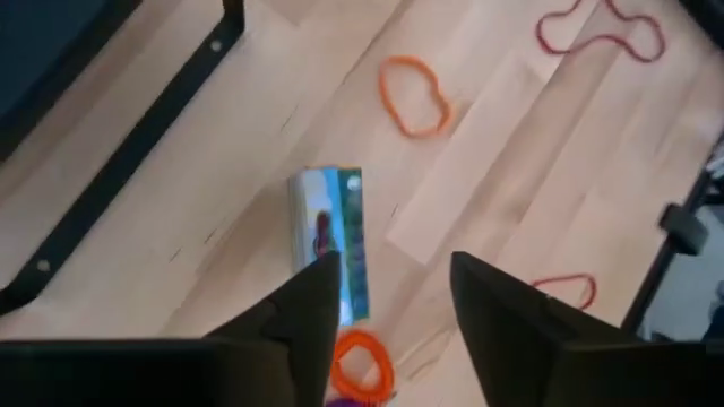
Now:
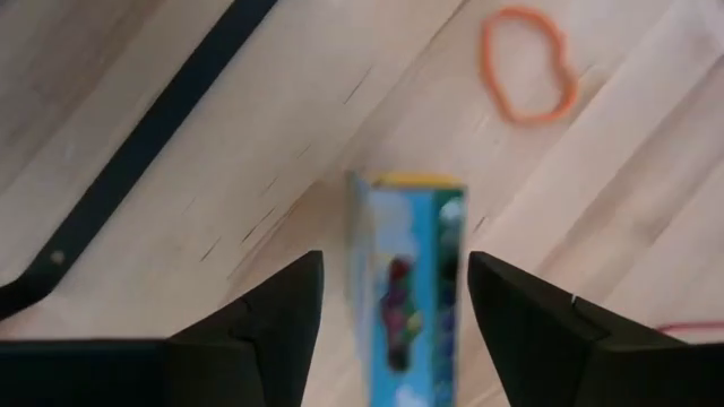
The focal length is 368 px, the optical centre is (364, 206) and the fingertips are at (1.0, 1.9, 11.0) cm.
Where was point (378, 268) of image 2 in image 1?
[310, 221]
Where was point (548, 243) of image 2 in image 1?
[445, 226]
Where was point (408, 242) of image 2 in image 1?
[327, 201]
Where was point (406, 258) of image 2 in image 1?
[327, 211]
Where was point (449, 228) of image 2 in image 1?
[353, 192]
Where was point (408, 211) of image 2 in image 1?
[325, 182]
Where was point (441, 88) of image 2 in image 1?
[353, 115]
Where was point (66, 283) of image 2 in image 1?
[51, 287]
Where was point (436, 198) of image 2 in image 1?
[341, 172]
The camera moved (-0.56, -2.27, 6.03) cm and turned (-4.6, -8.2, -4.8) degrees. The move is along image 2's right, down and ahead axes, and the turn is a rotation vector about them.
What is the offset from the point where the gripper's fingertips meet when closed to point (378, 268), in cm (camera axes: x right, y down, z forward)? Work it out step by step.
Match in image 1: (310, 221)
Lens distortion: small
Corrected for the turn = (310, 221) rotated by (4.6, 8.2, 4.8) degrees = (363, 189)
Disparity in y = 189 - 268 = -79 px
Pixels from centre = 189 - 206 = -17 px
Depth = (focal length * move down - pixels from centre * move ahead) / disparity = (368 * (-2.27) - (-17) * 6.03) / (-79) = (-835.36 - (-102.51)) / (-79) = -732.85 / (-79) = 9.3 cm
Right of the camera = (x - centre x) * depth / focal length = (378 - 364) * 9.3 / 368 = 0.4 cm
Down from the camera = (y - centre y) * depth / focal length = (268 - 206) * 9.3 / 368 = 1.6 cm
Offset = (right, down, depth) - fingertips = (0.4, 1.6, 9.3) - (1.0, 1.9, 11.0) = (-0.6, -0.3, -1.7) cm
Would the fingertips close on that exact spot? yes
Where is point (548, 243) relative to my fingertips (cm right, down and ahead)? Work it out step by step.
Match in image 1: (445, 226)
Lens distortion: small
Corrected for the turn = (445, 226) rotated by (4.6, 8.2, 4.8) degrees = (501, 206)
Disparity in x = 501 - 548 = -47 px
Pixels from centre = 501 - 364 = 137 px
Depth = (focal length * move right - pixels from centre * move ahead) / disparity = (368 * (-0.56) - 137 * 6.03) / (-47) = (-206.08 - 826.11) / (-47) = -1032.19 / (-47) = 22.0 cm
Right of the camera = (x - centre x) * depth / focal length = (548 - 364) * 22.0 / 368 = 11.0 cm
Down from the camera = (y - centre y) * depth / focal length = (243 - 206) * 22.0 / 368 = 2.2 cm
Offset = (right, down, depth) - fingertips = (11.0, 2.2, 22.0) - (1.0, 1.9, 11.0) = (10.0, 0.3, 11.0) cm
Would the fingertips close on that exact spot? no
